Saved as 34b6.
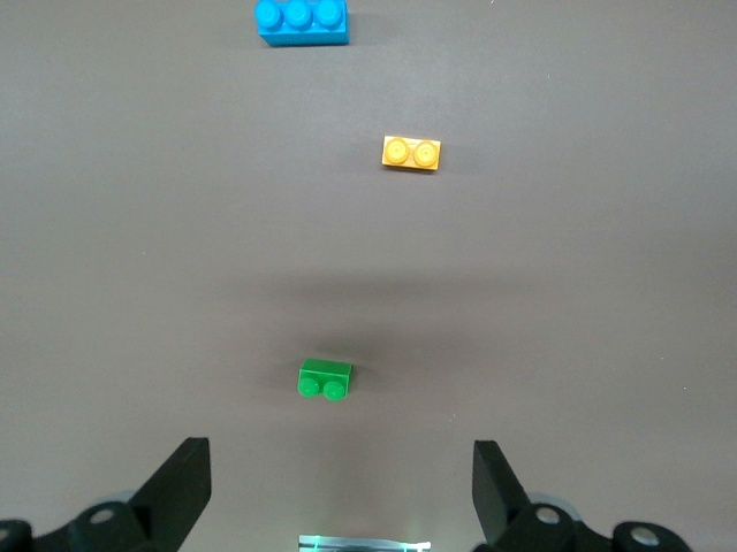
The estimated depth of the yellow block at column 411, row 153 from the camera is 50.5 centimetres.
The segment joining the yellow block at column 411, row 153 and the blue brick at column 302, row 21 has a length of 17.7 centimetres.
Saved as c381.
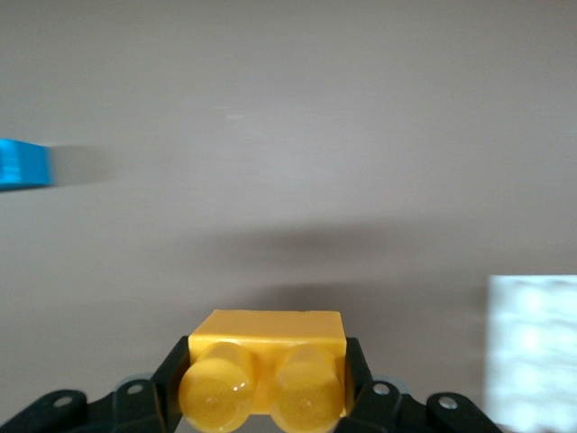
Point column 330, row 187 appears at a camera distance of 28.5 centimetres.
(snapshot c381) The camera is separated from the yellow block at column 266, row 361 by 13.8 centimetres.
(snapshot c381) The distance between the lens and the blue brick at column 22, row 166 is 25.4 centimetres.
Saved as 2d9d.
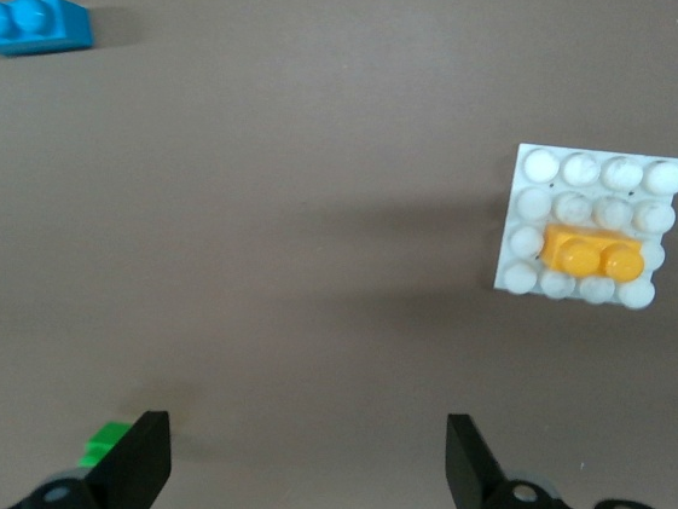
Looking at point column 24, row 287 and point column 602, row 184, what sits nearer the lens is point column 602, row 184.
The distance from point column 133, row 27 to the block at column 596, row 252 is 42.3 centimetres.
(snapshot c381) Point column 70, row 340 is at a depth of 30.0 centimetres.
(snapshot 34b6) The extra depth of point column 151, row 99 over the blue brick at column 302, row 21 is 7.5 centimetres.
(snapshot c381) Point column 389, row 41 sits 27.4 centimetres from the camera.
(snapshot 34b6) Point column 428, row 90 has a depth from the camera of 51.3 centimetres.
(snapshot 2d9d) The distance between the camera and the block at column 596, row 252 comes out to 34.3 centimetres.
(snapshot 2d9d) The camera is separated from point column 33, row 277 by 48.7 centimetres.
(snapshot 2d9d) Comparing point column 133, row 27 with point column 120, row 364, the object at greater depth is point column 120, row 364.
